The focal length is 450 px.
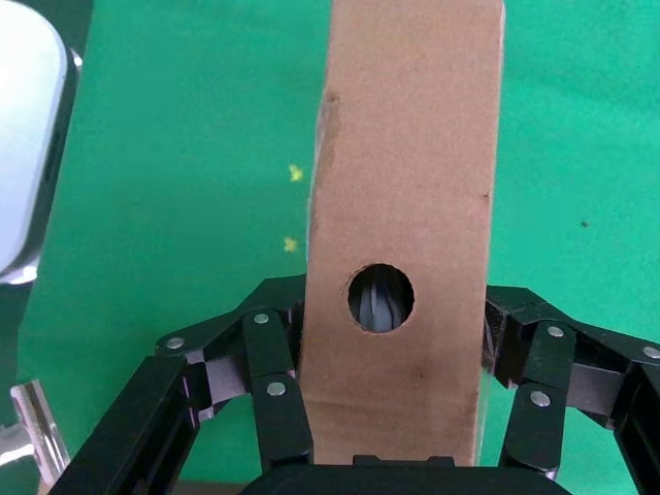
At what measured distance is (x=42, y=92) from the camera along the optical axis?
1.220ft

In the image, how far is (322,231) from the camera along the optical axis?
12.2 cm

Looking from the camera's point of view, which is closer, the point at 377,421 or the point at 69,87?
the point at 377,421

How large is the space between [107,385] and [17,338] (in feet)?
0.280

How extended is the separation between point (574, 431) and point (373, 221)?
368mm

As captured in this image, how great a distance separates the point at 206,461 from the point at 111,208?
0.702 feet

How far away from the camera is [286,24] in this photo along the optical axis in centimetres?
38.3

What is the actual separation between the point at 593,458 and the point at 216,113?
43.7cm

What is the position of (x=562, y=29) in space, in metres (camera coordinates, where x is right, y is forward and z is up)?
(0.218, 0.409, 0.204)

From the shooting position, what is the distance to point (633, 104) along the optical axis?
0.408m

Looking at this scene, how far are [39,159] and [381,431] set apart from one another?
0.369 m

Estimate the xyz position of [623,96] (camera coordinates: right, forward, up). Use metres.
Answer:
(0.277, 0.408, 0.143)

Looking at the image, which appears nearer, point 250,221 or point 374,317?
point 374,317

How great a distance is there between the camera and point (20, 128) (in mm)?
370

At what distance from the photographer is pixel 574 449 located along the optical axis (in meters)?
0.376

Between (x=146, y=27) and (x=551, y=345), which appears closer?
(x=551, y=345)

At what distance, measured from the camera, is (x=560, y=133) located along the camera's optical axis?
15.82 inches

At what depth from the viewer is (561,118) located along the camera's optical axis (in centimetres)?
40.3

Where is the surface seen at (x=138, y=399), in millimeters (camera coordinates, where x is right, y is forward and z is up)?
(-38, 92, -31)

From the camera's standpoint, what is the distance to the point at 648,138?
407 millimetres

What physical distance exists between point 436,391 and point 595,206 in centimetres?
36.3
